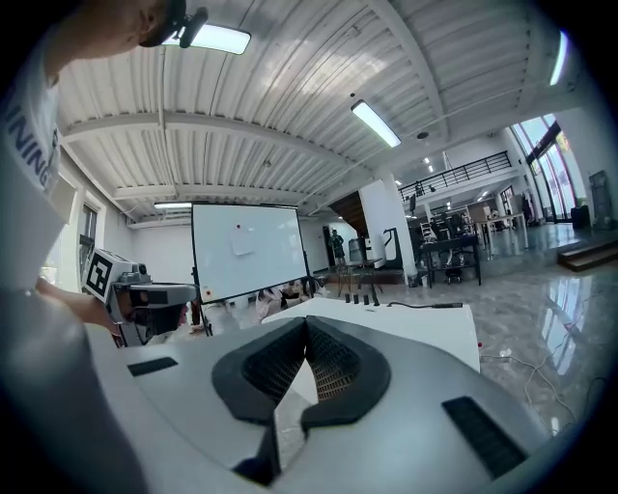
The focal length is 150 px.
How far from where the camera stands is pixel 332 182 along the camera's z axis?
387.0 cm

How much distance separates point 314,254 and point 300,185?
270.8 cm

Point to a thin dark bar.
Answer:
(430, 306)

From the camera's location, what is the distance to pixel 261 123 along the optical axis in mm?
1605

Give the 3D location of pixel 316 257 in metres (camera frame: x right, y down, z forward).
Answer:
(0.363, 0.546, 5.572)

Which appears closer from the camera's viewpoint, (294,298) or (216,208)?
(216,208)

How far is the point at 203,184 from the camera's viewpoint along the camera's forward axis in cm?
261.8

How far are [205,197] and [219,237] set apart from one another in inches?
110.88

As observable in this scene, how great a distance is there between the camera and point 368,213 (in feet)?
12.76

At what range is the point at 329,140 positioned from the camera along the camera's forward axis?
220.1 centimetres

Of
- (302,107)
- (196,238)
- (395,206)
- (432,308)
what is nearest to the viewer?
(432,308)

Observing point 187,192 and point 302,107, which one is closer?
point 302,107

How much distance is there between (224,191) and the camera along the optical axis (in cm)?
301.1

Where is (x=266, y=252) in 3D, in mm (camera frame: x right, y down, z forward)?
(-433, 100, 1522)

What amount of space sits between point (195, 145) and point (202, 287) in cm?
204.0

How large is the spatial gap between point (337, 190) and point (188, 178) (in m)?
3.84

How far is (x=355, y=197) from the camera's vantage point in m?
4.61

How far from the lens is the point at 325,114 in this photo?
64.32 inches
